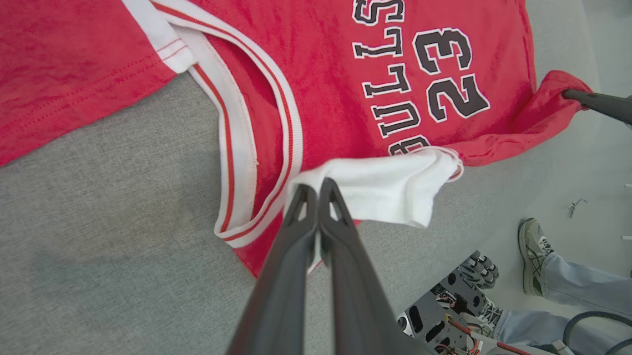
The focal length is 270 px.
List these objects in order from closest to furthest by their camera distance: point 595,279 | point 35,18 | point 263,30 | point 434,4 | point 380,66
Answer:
point 35,18 → point 263,30 → point 380,66 → point 434,4 → point 595,279

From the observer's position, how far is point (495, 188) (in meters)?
0.336

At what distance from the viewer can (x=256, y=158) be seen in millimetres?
189

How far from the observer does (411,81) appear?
252mm

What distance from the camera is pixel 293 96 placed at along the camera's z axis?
0.648ft

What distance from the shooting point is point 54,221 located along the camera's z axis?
0.143 metres

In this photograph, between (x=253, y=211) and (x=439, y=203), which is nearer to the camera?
(x=253, y=211)

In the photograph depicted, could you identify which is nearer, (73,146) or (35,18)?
(35,18)

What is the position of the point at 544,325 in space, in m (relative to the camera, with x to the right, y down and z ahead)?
(0.620, 0.402, 0.731)

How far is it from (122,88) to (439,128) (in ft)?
0.847

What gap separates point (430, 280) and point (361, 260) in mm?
263

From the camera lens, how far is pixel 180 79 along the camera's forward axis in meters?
0.170

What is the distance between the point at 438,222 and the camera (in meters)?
0.286

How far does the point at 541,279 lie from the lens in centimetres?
94.4

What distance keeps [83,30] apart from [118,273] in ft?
0.440

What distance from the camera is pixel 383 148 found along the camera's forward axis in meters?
0.235

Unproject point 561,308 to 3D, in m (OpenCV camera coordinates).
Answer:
(0.826, 0.441, 0.905)

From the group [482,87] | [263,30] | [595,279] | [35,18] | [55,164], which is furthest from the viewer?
[595,279]

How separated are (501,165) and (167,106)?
1.191ft

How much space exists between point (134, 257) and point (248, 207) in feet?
0.245

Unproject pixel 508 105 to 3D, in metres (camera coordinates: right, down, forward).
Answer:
(0.232, -0.087, 0.326)

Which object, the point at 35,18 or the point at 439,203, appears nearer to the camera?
the point at 35,18

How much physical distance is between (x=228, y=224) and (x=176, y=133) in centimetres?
6.8
